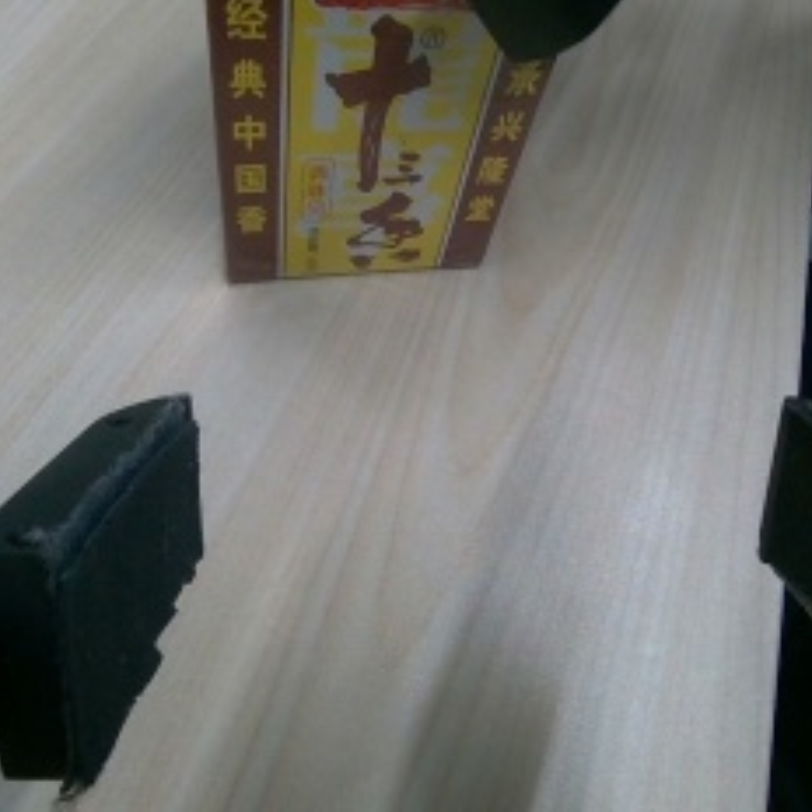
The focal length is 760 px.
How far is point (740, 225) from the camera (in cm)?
20.3
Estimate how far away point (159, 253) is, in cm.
16.8
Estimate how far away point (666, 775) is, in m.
0.13
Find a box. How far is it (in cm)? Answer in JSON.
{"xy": [376, 103], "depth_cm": 13.7}
